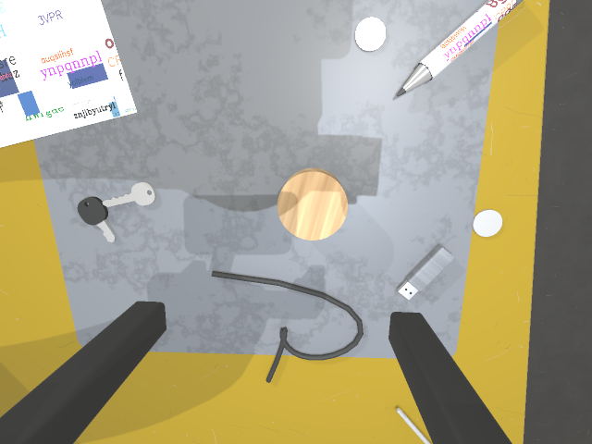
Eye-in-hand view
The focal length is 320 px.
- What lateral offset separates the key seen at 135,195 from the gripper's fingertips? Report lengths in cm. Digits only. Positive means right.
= -13.1
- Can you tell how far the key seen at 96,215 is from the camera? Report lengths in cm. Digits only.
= 26.5
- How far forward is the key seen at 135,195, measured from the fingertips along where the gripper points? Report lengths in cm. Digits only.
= 14.9
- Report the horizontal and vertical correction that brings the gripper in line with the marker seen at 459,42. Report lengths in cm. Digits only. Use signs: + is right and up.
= 10.8, 12.9
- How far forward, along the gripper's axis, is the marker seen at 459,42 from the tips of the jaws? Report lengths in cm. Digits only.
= 12.8
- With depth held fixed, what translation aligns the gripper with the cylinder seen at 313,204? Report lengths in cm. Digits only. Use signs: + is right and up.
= 1.4, 2.2
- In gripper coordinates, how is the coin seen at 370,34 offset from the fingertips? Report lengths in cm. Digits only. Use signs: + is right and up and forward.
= 5.3, 13.9, 14.1
